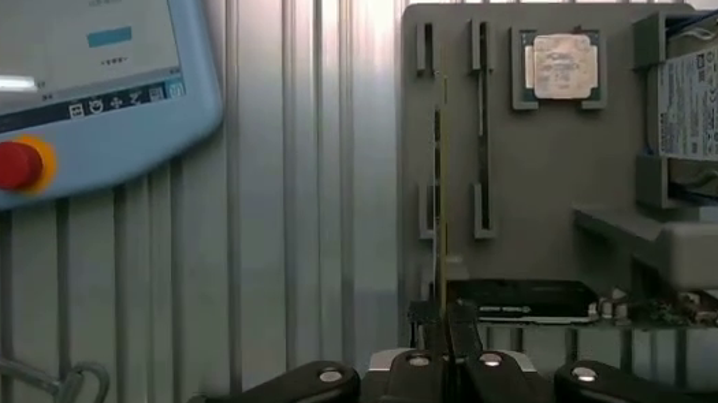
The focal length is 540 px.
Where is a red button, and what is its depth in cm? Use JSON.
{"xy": [11, 164], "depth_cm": 31.5}
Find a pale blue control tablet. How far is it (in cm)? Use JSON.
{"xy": [99, 86], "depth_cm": 34.2}
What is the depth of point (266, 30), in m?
0.378
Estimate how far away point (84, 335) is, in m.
0.374
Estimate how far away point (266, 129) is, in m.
0.376
